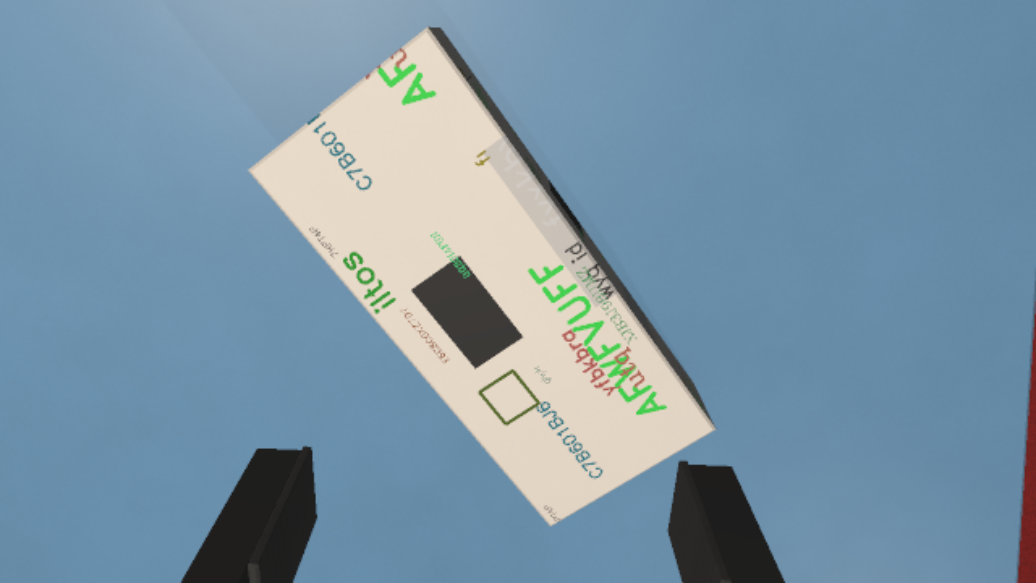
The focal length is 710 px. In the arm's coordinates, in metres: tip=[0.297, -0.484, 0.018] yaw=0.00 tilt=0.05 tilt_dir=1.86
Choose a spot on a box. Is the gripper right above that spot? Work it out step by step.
Box: at (484, 279)
Where the gripper would land: (505, 323)
Error right in the picture ~ -0.006 m
Error up in the picture ~ 0.012 m
Picture right, in the arm's axes = (cos(yaw), sin(yaw)) = (cos(0.00), sin(0.00)) = (1.000, 0.000)
Picture up, in the arm's axes = (-sin(yaw), cos(yaw)) = (0.000, 1.000)
Move = error right * picture right + error up * picture up = -0.006 * (1.000, 0.000) + 0.012 * (0.000, 1.000) = (-0.006, 0.012) m
Target = tip + move = (0.297, -0.484) + (-0.006, 0.012) = (0.291, -0.472) m
Distance to move = sqrt((-0.006)**2 + 0.012**2) = 0.013 m
Lined up (within 0.02 m)? 0.013 < 0.02, so yes
